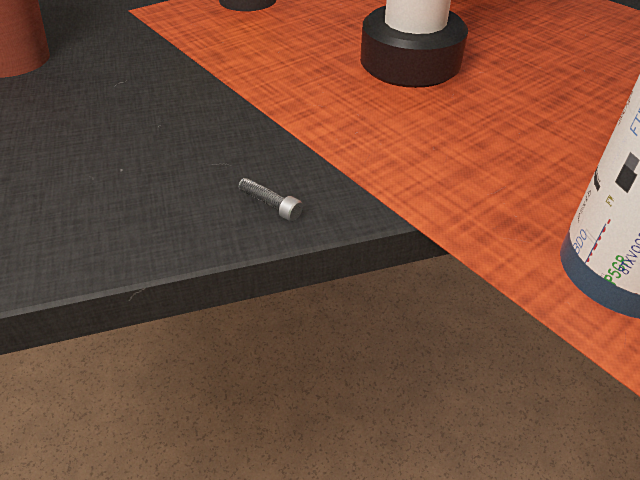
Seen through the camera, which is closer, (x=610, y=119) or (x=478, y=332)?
(x=610, y=119)

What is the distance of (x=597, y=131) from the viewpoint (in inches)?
13.83

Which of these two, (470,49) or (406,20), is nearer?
(406,20)

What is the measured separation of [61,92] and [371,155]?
231mm

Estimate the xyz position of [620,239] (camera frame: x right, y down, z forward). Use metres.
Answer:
(0.127, 0.000, 0.224)

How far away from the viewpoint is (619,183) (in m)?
0.217

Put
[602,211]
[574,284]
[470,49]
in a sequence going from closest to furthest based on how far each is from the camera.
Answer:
1. [602,211]
2. [574,284]
3. [470,49]

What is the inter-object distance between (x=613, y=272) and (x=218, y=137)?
0.238m

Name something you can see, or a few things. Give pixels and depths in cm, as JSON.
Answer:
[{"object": "bolt", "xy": [275, 201], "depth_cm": 28.6}]

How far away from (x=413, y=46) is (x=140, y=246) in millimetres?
228

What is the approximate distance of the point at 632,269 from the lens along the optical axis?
0.227 metres

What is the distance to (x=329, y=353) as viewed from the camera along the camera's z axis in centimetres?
112.8

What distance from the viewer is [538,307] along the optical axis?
0.246 metres

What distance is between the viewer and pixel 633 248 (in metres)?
0.221

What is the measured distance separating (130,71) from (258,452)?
2.528 ft

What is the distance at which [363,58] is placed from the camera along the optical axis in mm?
401

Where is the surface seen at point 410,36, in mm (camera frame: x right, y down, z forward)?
(63, -142, 372)

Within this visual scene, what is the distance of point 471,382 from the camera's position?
108.1cm
